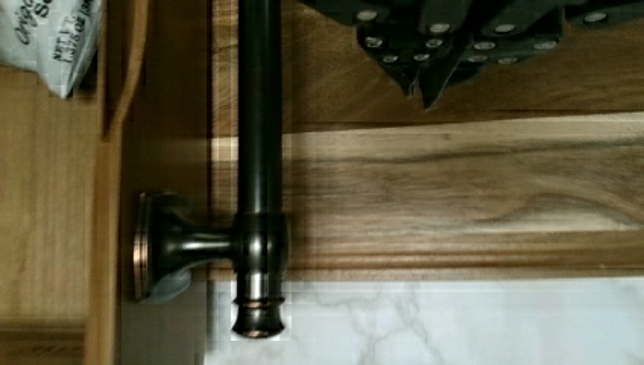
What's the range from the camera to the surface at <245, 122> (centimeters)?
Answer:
22.9
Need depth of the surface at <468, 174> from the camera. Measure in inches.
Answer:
10.9
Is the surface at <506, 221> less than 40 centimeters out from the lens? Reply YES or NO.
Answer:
YES
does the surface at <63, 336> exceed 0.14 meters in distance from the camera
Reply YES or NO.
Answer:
YES
